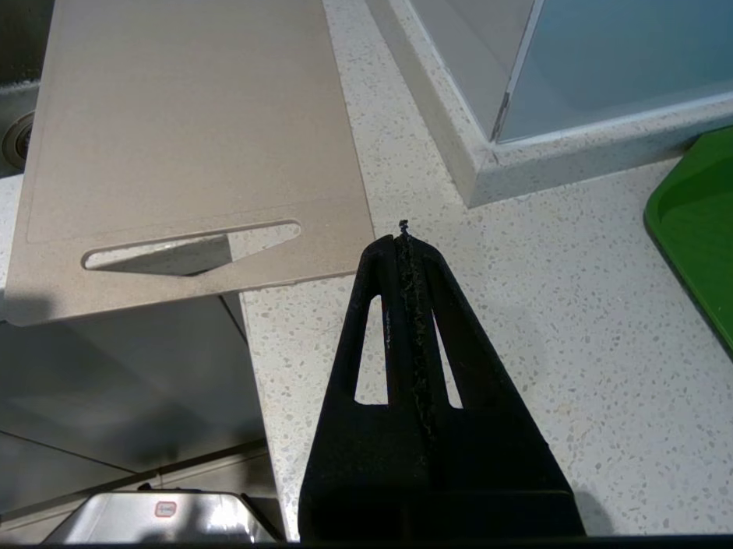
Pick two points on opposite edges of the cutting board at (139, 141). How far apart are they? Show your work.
Actual span ≈ 26.6 cm
Edges: (28, 159), (345, 109)
Apparent span = √((345 - 28)² + (159 - 109)²) = 321 px
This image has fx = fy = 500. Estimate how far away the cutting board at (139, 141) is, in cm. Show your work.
Depth = focal length · actual span / apparent span = 500 · 26.6 / 321 = 41.4 cm
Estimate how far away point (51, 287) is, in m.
0.35
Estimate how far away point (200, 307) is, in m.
0.38
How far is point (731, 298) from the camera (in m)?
0.32
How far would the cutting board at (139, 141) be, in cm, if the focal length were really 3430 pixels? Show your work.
Depth = focal length · actual span / apparent span = 3430 · 26.6 / 321 = 284.2 cm
